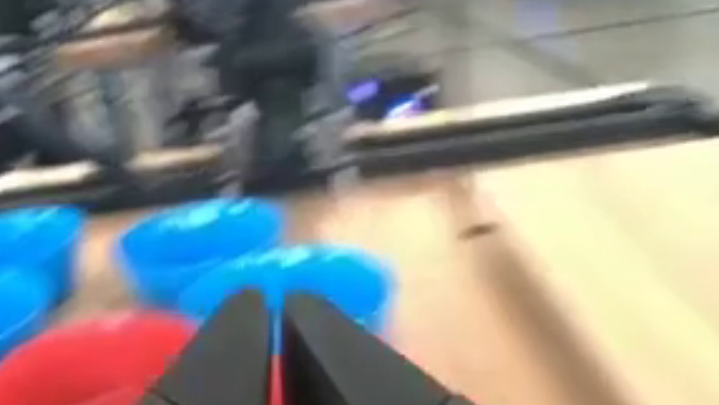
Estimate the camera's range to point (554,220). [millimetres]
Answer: 535
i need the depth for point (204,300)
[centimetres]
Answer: 47.8
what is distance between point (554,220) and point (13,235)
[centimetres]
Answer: 38.3
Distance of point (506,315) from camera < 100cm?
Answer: yes
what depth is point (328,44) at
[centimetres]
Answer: 70.2
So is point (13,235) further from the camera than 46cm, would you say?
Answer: yes
